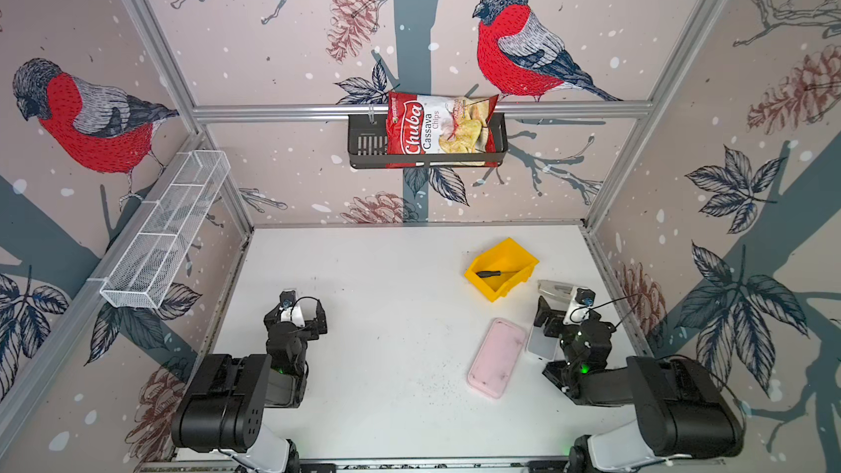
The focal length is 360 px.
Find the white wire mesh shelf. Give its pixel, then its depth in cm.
(143, 278), 70.8 cm
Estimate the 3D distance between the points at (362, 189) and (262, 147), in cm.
32.4
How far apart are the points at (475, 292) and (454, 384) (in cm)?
28.0
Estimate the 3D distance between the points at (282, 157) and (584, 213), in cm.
101.2
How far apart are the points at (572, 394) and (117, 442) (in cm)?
91.6
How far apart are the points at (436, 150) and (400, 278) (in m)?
0.39
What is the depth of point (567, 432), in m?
0.81
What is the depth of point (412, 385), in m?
0.89
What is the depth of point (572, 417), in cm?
84.8
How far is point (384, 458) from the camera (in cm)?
78.5
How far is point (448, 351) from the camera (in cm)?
94.2
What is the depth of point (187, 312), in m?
0.95
